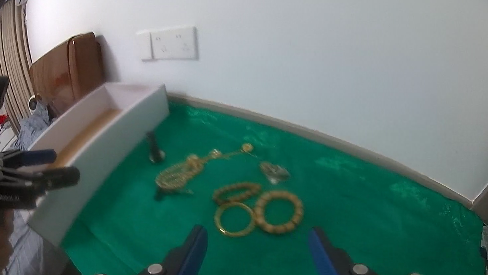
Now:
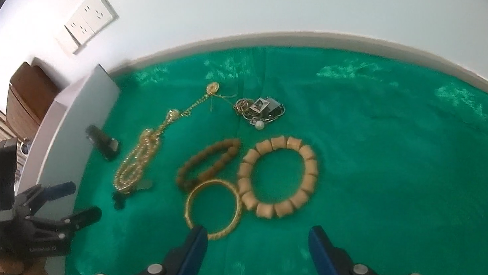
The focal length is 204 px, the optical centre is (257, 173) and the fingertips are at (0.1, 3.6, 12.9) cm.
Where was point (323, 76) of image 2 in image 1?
[318, 163]
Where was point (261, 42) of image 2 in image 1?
[287, 128]
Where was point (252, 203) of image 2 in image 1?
[261, 222]
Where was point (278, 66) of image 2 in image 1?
[293, 149]
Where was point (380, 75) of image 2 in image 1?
[354, 170]
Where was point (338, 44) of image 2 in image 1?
[334, 145]
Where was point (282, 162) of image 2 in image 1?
[283, 205]
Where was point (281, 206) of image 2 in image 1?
[279, 228]
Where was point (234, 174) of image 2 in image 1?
[253, 204]
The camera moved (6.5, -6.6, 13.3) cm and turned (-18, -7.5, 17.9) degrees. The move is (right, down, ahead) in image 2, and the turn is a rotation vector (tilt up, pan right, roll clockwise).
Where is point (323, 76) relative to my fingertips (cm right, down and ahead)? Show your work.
Same point in image 1: (318, 163)
Lens distortion: too large to triangulate
Depth ≈ 24.4 cm
Right of the camera ≈ 9.0 cm
Down from the camera ≈ -13.1 cm
From the fingertips = (right, down, depth) - fingertips = (9.0, -13.1, 24.4) - (0.1, 3.6, 12.9) = (8.9, -16.7, 11.5) cm
Between the fingers? no
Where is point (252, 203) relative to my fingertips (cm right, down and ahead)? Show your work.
Same point in image 1: (261, 222)
Lens distortion: small
Without the rotation = (261, 222) rotated by (18, 7.5, -17.9) degrees = (292, 150)
Disparity in y = 150 - 203 = -53 px
Pixels from centre = 150 - 173 = -23 px
Depth = (focal length × move down - pixels from centre × move ahead) / disparity = (204 × (-6.6) - (-23) × 13.3) / (-53) = (-1346.4 - (-305.9)) / (-53) = -1040.5 / (-53) = 19.6 cm
Right of the camera = (x - centre x) × depth / focal length = (252 - 257) × 19.6 / 204 = -0.5 cm
Down from the camera = (y - centre y) × depth / focal length = (203 - 173) × 19.6 / 204 = 2.9 cm
From the fingertips = (right, down, depth) - fingertips = (-0.5, 2.9, 19.6) - (0.1, 3.6, 12.9) = (-0.6, -0.7, 6.7) cm
Between the fingers? no
